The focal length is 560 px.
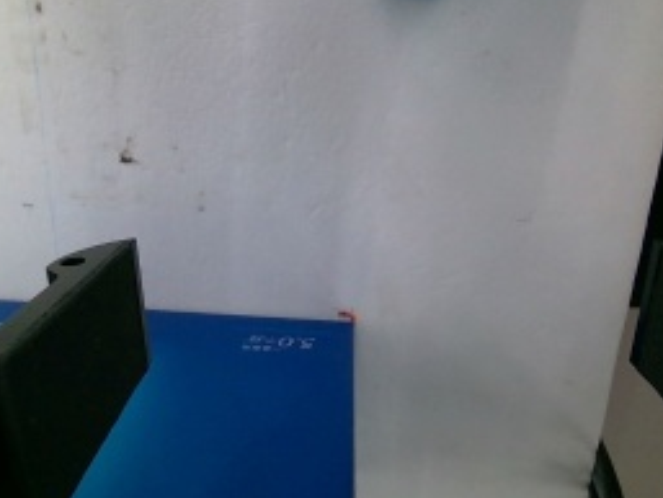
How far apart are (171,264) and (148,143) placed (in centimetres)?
6.2

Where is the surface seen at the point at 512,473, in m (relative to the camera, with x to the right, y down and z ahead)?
(0.104, 0.130, 0.319)

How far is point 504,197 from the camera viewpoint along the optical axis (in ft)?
0.897

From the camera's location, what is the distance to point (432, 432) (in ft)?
1.026

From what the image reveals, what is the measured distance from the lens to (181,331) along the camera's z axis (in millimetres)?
275

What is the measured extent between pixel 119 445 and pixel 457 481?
0.675 feet

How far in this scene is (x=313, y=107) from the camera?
0.264m

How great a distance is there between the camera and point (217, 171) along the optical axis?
275 mm

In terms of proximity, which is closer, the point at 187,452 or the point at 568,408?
the point at 187,452

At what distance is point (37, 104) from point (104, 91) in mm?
34

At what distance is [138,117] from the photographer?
26.9 cm

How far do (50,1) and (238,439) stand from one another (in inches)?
8.29

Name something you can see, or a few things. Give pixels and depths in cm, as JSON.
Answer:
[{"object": "blue box", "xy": [181, 458], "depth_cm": 18.9}]

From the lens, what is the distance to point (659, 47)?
0.251 meters

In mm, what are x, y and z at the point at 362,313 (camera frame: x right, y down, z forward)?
(16, 34, 294)

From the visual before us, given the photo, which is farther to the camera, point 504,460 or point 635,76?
point 504,460

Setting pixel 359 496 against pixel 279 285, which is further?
pixel 359 496

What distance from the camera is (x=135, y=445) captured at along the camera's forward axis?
195mm
